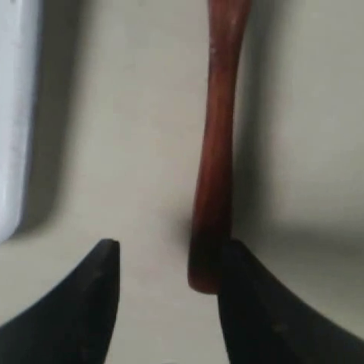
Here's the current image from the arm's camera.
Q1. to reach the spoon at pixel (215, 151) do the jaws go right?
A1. yes

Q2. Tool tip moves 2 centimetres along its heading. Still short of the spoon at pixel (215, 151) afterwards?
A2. no

